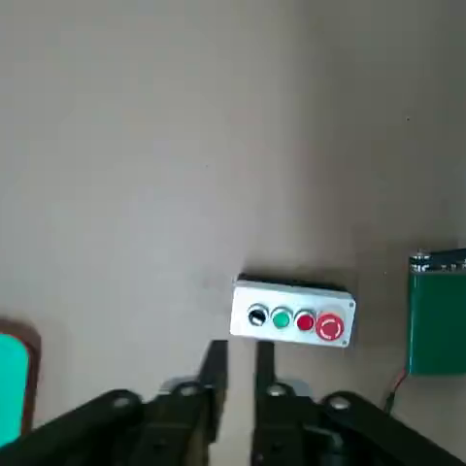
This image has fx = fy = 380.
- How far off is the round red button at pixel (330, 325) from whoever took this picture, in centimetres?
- 50.5 centimetres.
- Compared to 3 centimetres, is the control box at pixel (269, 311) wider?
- Yes.
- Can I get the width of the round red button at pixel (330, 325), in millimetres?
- 37 millimetres.
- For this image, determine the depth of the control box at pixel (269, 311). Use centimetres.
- 52.2 centimetres.
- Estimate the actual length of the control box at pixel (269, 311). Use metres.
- 0.169 metres.
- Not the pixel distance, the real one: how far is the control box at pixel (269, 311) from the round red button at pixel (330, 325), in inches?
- 3.3 inches.
